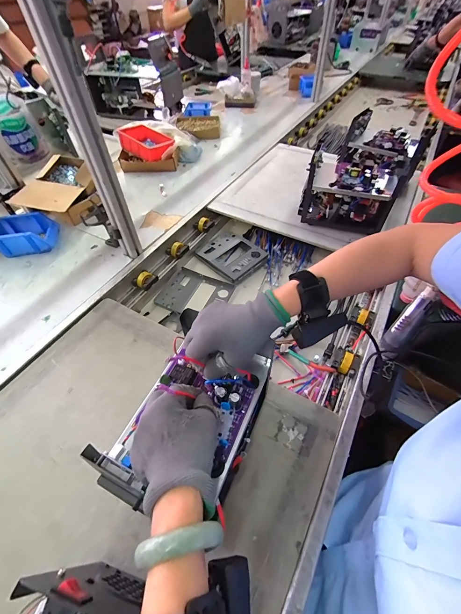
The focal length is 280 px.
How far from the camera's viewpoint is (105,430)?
0.494m

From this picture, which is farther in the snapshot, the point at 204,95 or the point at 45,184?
the point at 204,95

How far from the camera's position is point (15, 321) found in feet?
2.127

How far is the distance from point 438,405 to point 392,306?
0.830 ft

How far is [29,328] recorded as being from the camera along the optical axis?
63.9 cm

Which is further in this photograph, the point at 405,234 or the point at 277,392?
the point at 277,392

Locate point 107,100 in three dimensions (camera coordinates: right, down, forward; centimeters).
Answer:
(-65.1, -109.5, 148.9)

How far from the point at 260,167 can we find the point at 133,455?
1131 millimetres

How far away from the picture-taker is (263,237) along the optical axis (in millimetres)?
921

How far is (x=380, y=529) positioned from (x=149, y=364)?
0.467 m

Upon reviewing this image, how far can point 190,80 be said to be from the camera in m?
2.187

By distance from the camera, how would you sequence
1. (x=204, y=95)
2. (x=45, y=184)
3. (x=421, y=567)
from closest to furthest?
(x=421, y=567) < (x=45, y=184) < (x=204, y=95)

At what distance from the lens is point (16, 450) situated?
0.484 metres

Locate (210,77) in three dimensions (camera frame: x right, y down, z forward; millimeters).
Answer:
(-152, -1754, 2135)

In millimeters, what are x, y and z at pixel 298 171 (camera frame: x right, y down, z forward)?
(273, -537, 1097)

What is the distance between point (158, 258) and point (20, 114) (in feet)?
1.513

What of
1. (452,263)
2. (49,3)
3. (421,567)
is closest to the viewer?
(421,567)

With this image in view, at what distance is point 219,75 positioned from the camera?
2.102m

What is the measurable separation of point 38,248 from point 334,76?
2.216 m

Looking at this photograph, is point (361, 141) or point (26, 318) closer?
point (26, 318)

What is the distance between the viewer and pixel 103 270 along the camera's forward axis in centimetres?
75.9

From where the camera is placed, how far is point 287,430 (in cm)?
49.3

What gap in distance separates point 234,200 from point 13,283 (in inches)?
27.33
